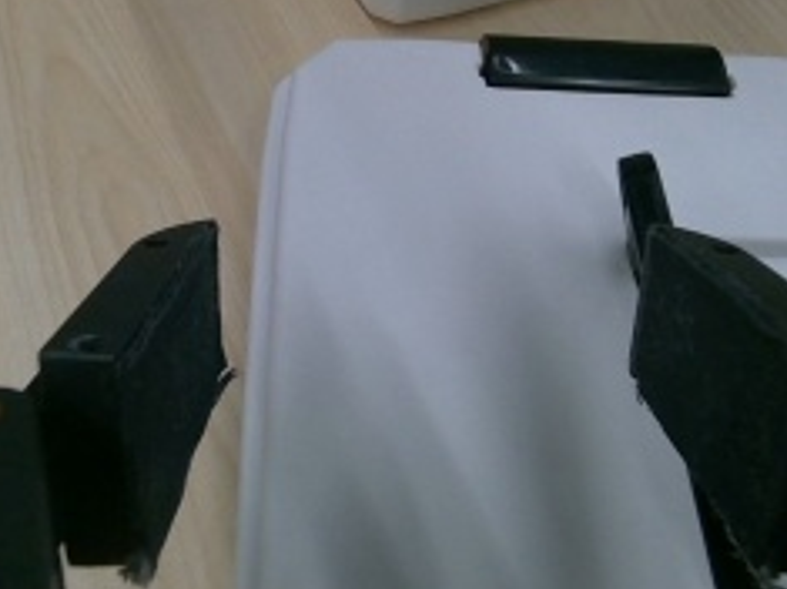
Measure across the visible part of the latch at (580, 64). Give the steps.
Real size ≈ 6.6 cm
Opposite edges: (482, 60), (723, 72)
Size in pixels = √((723 - 482)² + (72 - 60)²) = 241 px
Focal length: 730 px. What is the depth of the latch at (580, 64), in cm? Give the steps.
Depth = focal length · real size / size in pixels = 730 · 6.6 / 241 = 20.0 cm
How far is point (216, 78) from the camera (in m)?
0.222
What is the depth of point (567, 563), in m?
0.137
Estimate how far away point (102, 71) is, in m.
0.220
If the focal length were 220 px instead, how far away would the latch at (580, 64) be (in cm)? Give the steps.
Depth = focal length · real size / size in pixels = 220 · 6.6 / 241 = 6.0 cm
